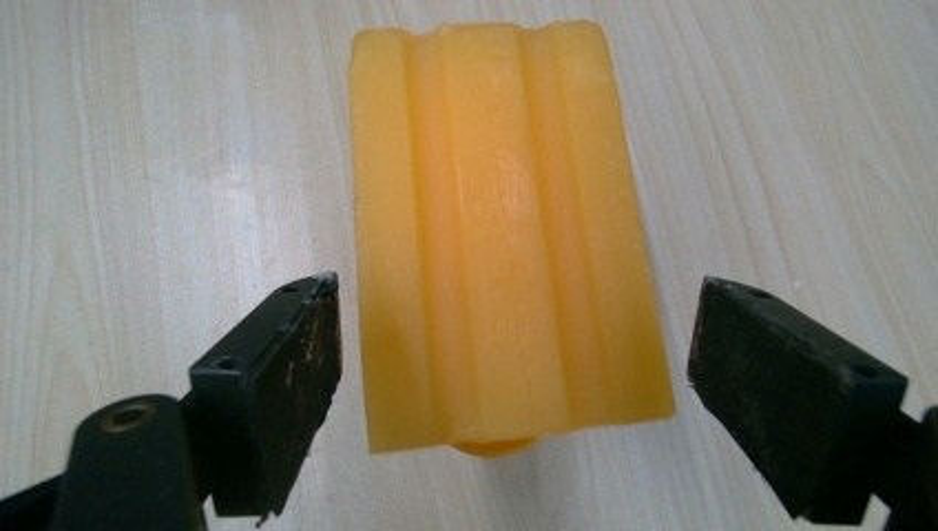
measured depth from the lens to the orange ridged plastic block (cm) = 11.3
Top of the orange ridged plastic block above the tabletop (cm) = 8.7
